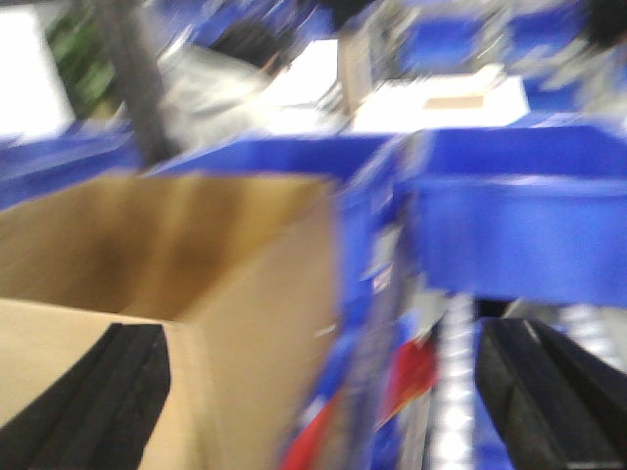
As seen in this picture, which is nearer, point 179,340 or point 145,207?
point 179,340

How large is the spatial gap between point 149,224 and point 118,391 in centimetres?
56.7

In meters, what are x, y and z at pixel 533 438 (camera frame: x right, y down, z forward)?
(0.038, 0.038, 0.085)

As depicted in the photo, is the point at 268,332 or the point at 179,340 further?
the point at 268,332

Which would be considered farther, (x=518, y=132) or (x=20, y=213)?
(x=518, y=132)

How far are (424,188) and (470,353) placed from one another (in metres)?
0.218

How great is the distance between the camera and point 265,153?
91.2 cm

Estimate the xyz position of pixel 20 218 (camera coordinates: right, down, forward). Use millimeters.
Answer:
(-302, 0, 504)

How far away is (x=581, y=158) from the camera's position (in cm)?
90.2

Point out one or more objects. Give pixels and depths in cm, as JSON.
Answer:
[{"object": "blue bins", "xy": [509, 216], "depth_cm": 62.8}]

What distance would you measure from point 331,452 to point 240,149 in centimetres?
59.4

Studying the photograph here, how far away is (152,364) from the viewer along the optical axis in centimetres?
10.8

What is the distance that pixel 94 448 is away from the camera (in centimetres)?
7.9

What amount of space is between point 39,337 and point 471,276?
54.4 centimetres

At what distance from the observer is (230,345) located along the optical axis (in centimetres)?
31.1

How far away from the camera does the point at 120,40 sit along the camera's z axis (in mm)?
870

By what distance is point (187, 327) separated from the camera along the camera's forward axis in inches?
10.36

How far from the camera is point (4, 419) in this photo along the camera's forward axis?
321mm
